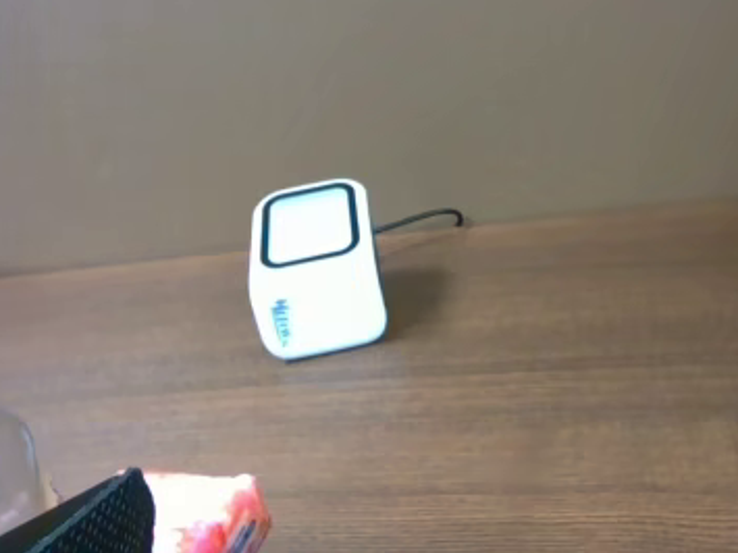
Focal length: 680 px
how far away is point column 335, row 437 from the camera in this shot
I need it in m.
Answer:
0.406 metres.
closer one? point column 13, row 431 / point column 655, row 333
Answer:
Point column 13, row 431.
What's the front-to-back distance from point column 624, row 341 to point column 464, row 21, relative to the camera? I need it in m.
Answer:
0.130 metres.
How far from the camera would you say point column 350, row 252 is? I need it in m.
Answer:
0.478 metres.
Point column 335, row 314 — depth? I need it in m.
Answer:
0.475 metres.
